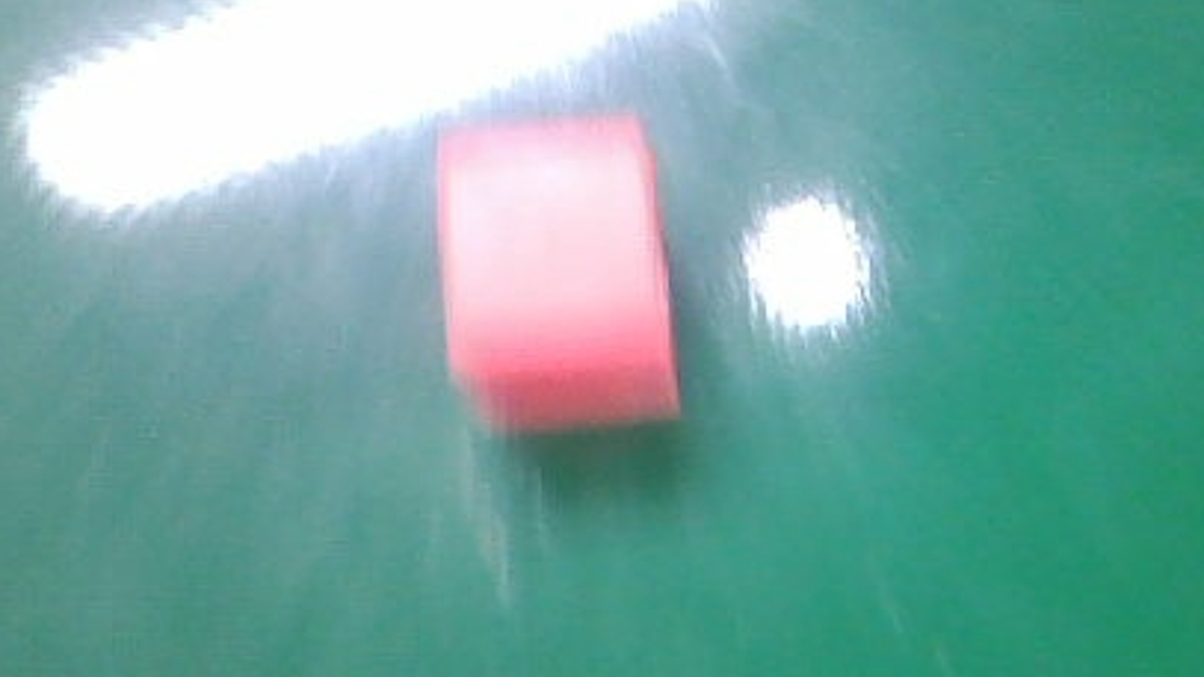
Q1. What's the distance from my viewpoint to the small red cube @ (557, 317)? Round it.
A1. About 22 centimeters from the camera.

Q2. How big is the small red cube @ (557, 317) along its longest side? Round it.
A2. It measures roughly 6 centimeters.

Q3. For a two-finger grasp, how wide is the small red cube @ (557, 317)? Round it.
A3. roughly 3 centimeters

